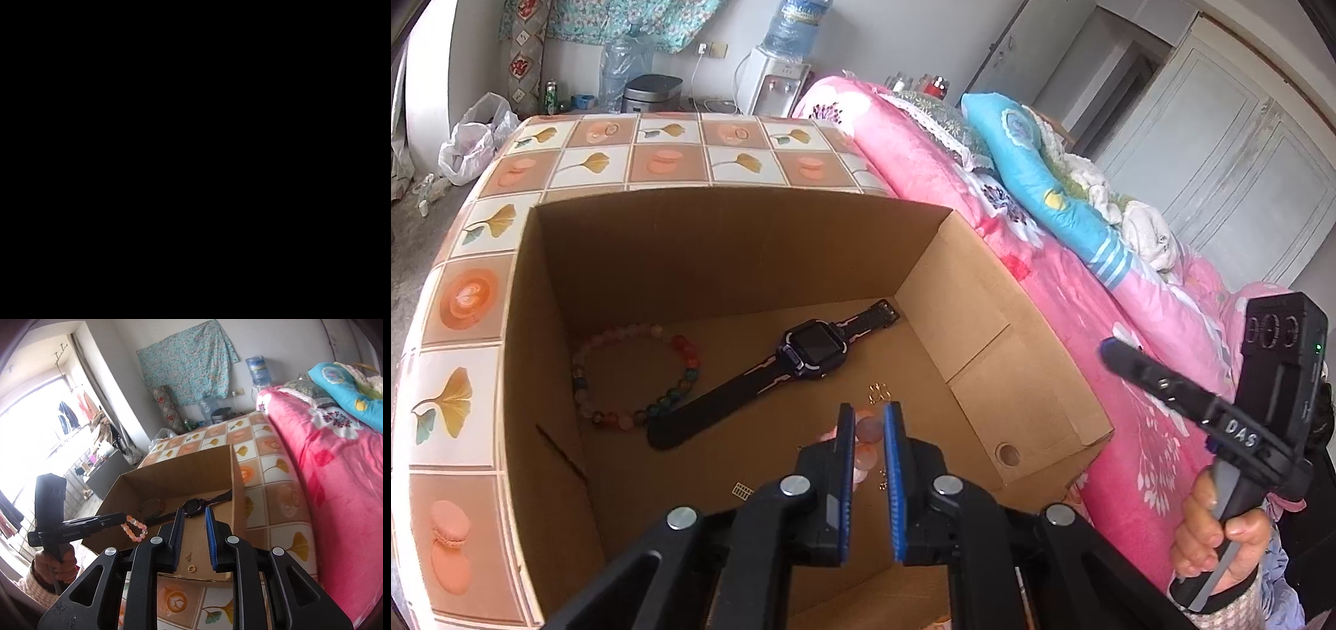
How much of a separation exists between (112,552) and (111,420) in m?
2.078

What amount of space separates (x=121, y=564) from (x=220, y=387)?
2.075 metres

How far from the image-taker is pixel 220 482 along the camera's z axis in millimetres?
317

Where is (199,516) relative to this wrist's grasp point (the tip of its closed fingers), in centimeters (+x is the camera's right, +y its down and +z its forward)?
(0.6, 5.0, 17.7)

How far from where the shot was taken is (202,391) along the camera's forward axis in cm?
178.5

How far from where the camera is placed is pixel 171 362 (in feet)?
5.036

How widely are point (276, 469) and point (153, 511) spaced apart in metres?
0.326

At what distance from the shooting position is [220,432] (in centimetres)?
56.9

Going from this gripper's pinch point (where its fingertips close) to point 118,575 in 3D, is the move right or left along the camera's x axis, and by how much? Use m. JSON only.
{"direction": "left", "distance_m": 0.041}

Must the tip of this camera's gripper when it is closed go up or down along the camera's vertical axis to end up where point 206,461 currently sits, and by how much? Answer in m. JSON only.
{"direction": "up", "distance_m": 0.066}

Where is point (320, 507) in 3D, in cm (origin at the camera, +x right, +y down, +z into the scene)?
(23.4, 5.8, 19.7)

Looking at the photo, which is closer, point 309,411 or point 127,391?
point 309,411

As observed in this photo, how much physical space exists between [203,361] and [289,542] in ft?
6.760

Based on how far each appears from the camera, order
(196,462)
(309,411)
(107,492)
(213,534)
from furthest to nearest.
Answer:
(107,492) → (309,411) → (196,462) → (213,534)

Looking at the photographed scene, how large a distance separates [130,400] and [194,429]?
0.997m

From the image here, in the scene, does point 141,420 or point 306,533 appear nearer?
point 306,533

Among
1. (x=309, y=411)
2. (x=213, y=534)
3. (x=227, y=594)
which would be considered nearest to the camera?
(x=213, y=534)

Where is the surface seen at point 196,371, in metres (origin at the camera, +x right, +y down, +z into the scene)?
(0.004, -1.398, 1.593)

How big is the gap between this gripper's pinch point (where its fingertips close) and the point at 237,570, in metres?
0.077

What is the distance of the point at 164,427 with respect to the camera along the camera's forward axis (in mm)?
2090

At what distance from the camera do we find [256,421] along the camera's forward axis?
19.92 inches

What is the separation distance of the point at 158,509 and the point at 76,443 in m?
2.656

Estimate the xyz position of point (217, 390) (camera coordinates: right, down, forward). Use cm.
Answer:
(29.1, -115.8, 172.4)

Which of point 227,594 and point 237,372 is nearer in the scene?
point 227,594

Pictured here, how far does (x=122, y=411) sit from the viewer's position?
62.06 inches

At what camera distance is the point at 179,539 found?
0.086 meters

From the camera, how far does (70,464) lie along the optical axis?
1838 mm
